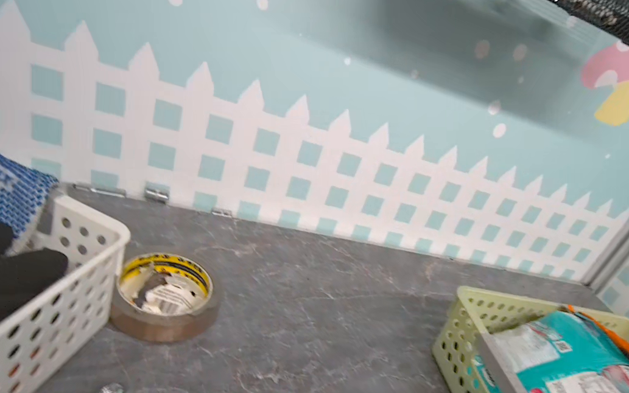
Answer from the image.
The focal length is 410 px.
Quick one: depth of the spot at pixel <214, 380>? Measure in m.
0.323 m

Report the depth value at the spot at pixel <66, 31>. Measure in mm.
455 mm

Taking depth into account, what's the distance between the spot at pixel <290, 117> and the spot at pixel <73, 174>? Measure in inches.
10.7 in

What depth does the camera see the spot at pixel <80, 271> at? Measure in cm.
26.6 cm

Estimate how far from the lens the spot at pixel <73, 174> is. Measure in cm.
51.8 cm

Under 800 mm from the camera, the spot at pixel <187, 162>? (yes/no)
yes

